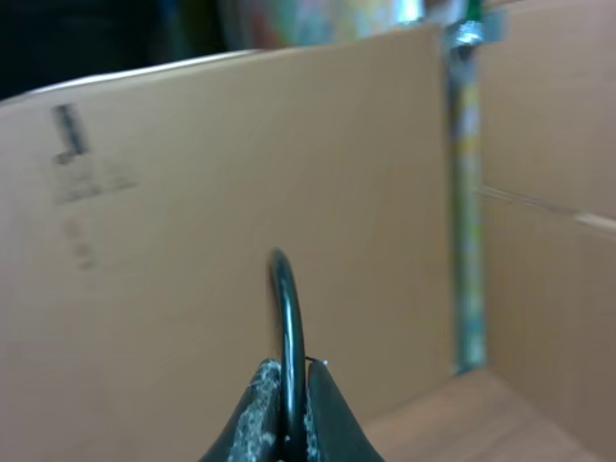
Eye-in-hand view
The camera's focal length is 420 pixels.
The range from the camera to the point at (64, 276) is 580 millimeters.
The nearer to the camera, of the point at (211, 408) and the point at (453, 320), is the point at (211, 408).
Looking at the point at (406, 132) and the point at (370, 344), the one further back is the point at (370, 344).
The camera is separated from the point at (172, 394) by 693 millimeters.
